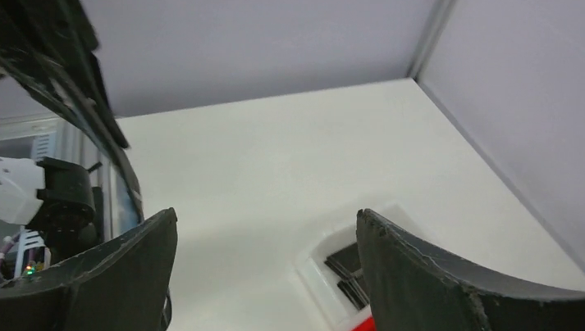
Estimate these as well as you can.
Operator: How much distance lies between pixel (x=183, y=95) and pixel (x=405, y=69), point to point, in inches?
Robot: roughly 21.5 inches
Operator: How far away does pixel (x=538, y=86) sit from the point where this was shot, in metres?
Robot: roughly 0.636 metres
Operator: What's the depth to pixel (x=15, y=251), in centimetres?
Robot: roughly 48.0 centimetres
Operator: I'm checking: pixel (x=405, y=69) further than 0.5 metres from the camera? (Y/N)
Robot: Y
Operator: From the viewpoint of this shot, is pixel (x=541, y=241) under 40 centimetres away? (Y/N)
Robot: N
